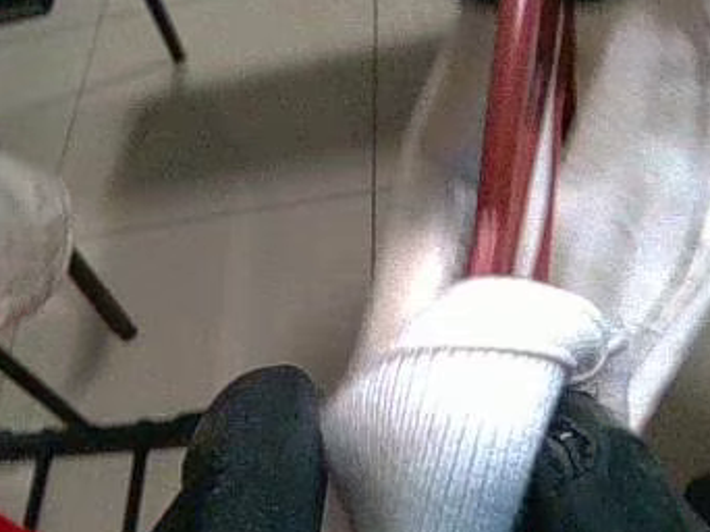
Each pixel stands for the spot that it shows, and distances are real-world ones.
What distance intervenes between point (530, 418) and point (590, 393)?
0.048 ft

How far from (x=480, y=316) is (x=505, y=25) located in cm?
3.6

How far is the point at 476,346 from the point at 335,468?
0.018m

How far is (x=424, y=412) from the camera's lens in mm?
73

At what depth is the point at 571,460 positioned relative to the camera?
0.235 ft

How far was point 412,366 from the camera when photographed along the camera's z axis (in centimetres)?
7.6

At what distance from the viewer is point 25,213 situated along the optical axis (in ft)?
2.410

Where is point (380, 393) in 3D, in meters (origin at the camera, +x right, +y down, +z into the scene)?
(0.002, 0.012, 0.076)

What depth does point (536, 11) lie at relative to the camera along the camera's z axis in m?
0.099

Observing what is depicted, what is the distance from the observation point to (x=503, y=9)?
98 millimetres

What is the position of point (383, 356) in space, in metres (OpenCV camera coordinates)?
(0.003, 0.009, 0.081)

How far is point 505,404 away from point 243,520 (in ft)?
0.081

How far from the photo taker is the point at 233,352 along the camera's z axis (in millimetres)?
1095

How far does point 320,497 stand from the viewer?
0.075m

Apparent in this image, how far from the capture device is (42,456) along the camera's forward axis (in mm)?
1057

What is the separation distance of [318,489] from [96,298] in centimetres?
105.0

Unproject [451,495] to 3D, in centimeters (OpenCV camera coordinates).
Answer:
(0.8, 2.0, 7.0)
